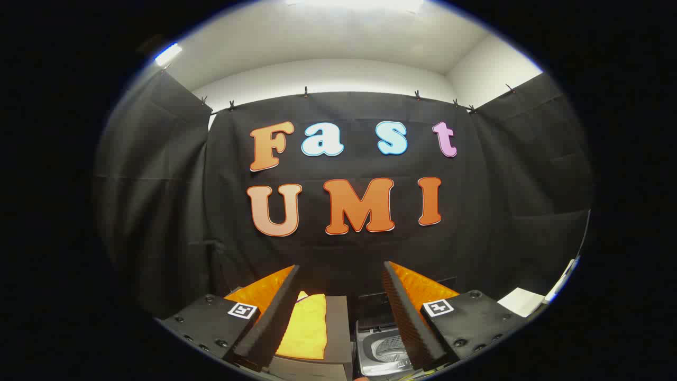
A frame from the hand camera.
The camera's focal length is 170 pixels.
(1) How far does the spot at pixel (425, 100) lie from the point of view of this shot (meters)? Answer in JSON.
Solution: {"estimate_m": 1.015}
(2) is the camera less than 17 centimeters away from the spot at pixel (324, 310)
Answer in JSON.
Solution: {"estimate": false}
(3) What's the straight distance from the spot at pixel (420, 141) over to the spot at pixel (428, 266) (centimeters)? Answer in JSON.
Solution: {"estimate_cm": 92.6}
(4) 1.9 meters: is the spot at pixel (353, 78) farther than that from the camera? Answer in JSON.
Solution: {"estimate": false}
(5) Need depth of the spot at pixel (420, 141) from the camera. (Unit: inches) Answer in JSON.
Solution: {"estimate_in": 37.9}
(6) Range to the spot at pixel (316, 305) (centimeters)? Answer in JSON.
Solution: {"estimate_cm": 40.1}
